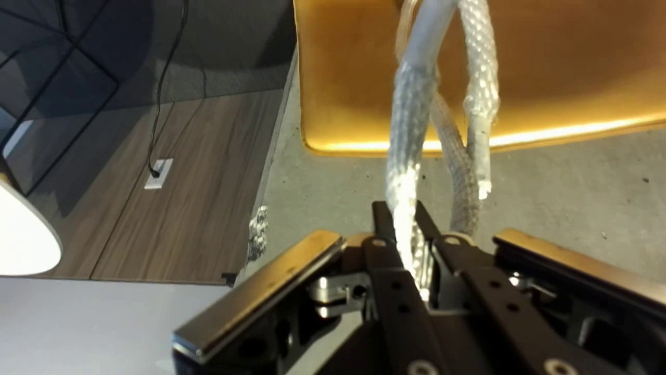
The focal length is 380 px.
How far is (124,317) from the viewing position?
4.000 ft

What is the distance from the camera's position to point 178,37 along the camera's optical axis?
155.6cm

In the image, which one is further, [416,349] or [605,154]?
[605,154]

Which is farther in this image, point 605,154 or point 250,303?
point 605,154

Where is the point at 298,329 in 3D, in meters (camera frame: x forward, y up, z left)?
(0.110, -0.041, 0.010)

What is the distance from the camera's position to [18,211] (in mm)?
511

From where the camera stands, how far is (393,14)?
45.9 centimetres

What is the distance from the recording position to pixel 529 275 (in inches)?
4.68

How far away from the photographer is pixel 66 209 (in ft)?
5.273

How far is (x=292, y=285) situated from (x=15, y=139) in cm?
258.2

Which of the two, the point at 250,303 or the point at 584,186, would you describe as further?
the point at 584,186

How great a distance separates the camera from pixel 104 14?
1520 mm

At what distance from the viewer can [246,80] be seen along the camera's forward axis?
1685 mm

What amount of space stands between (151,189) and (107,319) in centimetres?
51.7

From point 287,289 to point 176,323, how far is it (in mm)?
1217

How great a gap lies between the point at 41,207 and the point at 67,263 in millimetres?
410

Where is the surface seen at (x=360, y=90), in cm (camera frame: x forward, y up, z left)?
(42.7, 10.8, -3.1)

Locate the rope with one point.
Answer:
[409,119]
